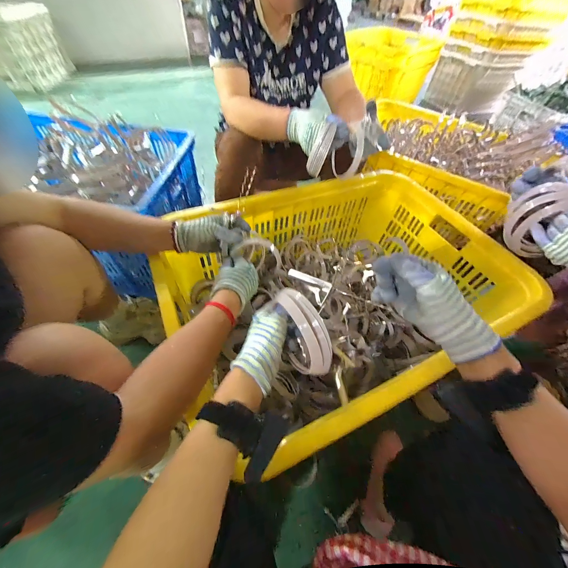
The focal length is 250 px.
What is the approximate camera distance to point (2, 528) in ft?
1.104

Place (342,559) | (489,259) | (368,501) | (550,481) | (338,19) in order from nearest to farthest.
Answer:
(550,481)
(342,559)
(368,501)
(489,259)
(338,19)

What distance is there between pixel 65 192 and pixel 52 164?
8.4 cm

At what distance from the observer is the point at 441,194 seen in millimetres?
976

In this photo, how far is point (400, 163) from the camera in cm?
96.6

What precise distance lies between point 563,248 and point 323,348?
46.2 centimetres

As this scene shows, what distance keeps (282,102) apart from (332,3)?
27.3 centimetres

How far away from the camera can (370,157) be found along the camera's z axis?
1.001 metres

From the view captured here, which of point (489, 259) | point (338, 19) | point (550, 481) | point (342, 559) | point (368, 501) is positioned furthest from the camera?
point (338, 19)

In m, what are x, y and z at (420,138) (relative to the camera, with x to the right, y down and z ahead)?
(0.615, -0.649, 1.155)

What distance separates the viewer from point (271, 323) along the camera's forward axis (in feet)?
1.073

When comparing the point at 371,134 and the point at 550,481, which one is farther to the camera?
the point at 371,134

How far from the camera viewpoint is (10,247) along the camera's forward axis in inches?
14.77

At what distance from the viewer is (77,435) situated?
0.484 m

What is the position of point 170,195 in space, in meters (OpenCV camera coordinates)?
(-0.362, -0.280, 0.807)

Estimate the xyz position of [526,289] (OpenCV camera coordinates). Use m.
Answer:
(0.597, 0.016, 0.627)

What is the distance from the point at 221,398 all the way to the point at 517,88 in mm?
2568

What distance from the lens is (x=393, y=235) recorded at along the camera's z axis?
959mm

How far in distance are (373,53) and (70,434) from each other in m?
2.729

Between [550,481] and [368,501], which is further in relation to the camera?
[368,501]

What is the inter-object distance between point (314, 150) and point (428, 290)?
414mm

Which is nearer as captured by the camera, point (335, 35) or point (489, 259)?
point (489, 259)

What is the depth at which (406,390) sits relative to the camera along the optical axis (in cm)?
41.3
